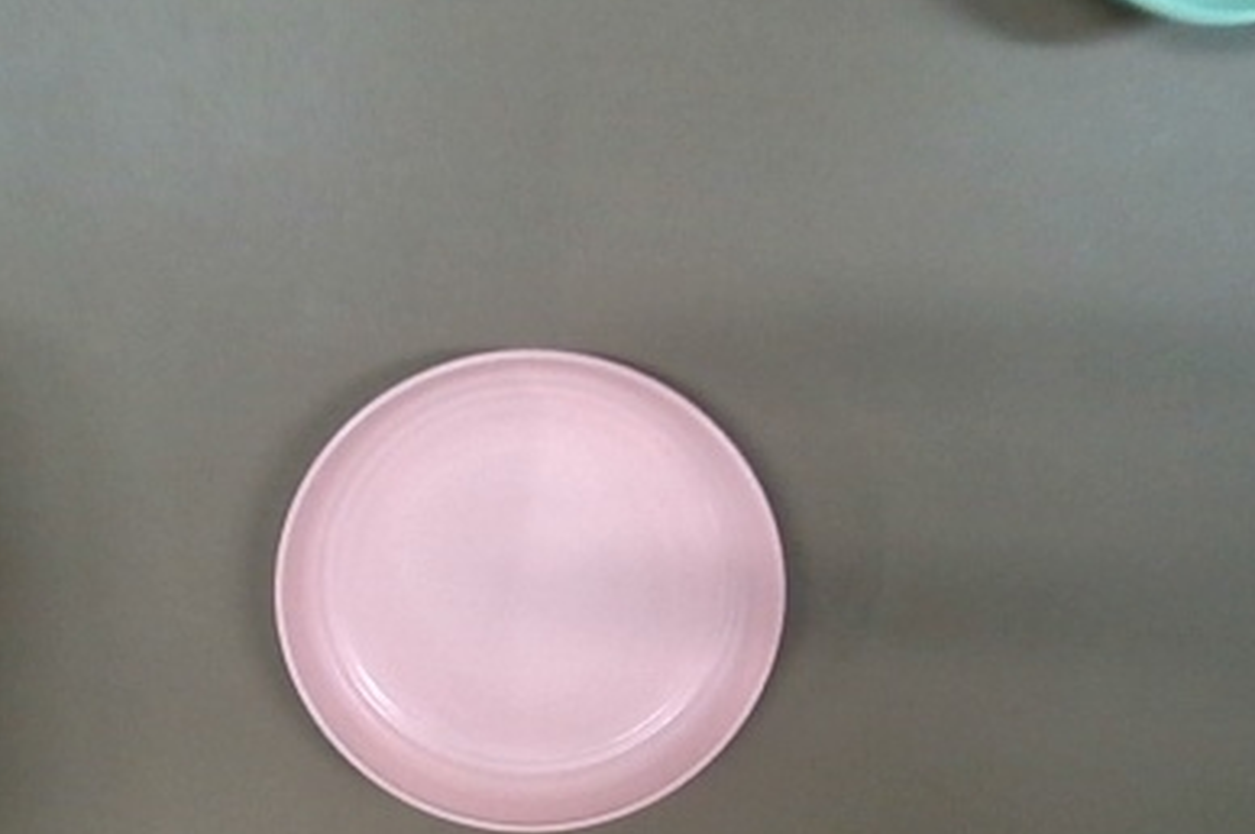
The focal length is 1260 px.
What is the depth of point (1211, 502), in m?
0.505
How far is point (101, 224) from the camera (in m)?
0.472
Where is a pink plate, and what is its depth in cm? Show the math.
Position in the image: (528, 577)
Edges: (276, 591), (784, 591)
Size in the image = 784 - 276 = 508 px
Physical size ≈ 20.2 cm
Depth = focal length × physical size / size in the image = 1260 × 20.2 / 508 = 50.1 cm
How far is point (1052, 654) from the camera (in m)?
0.524
